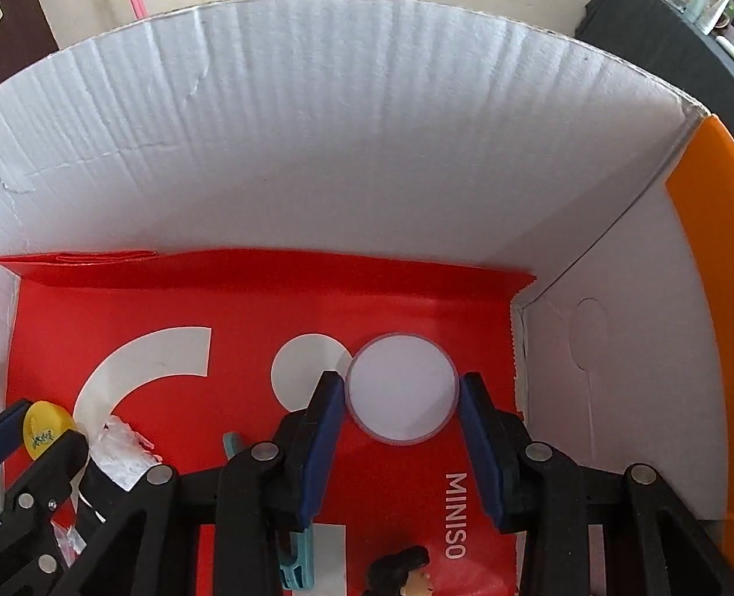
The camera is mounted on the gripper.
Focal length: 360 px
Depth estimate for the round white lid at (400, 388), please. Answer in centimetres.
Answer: About 11.5 centimetres from the camera.
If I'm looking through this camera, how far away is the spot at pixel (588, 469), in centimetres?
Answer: Close to 6.9 centimetres.
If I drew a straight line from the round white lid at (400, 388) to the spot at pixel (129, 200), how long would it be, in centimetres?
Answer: Looks like 10.6 centimetres.
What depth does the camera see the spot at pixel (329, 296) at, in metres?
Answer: Depth: 0.136 metres.
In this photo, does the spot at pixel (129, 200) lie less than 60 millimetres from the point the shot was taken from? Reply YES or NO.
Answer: NO
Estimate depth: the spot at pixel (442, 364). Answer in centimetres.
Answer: It's 11.8 centimetres away.
